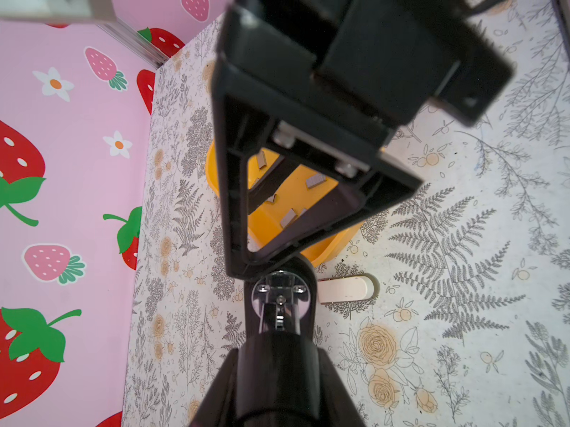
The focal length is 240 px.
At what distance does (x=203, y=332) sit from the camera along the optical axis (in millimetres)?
393

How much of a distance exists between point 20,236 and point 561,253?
2.441 ft

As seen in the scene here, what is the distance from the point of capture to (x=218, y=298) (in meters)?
0.389

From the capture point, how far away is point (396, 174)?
0.072 meters

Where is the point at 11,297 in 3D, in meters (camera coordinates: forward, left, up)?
(0.400, 0.482, -0.137)

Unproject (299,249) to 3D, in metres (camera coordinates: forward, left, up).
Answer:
(0.101, -0.006, -0.015)

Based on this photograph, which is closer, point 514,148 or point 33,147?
point 514,148

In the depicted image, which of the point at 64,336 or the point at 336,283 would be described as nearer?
the point at 336,283

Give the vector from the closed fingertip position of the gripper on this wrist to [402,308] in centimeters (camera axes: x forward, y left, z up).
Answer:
(15.6, -12.5, -3.8)

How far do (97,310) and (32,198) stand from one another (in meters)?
0.242

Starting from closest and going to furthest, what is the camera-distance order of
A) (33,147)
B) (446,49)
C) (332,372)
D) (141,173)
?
(446,49)
(332,372)
(33,147)
(141,173)

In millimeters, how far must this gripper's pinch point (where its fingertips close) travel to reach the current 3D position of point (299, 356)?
26

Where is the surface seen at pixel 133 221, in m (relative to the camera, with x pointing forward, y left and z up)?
(0.589, 0.381, -0.020)

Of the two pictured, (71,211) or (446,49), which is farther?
(71,211)

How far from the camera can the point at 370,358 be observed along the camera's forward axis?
0.835 feet

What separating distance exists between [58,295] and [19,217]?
15.3cm

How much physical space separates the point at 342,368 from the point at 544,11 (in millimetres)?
383

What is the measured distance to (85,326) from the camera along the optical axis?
47.7cm

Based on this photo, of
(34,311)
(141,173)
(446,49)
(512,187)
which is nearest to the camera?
(446,49)

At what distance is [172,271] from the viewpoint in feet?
1.538

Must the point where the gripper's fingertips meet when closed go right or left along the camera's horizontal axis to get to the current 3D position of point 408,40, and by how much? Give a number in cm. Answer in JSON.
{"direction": "right", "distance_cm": 2.8}

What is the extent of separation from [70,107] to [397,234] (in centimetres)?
68.8

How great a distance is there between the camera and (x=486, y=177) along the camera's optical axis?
0.767ft

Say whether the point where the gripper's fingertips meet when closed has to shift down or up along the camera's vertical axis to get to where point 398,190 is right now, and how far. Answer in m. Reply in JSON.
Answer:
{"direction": "up", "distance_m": 0.061}

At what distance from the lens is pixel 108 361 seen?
1.639 feet

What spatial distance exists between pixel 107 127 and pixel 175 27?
30.2 centimetres

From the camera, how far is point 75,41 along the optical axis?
0.548 m
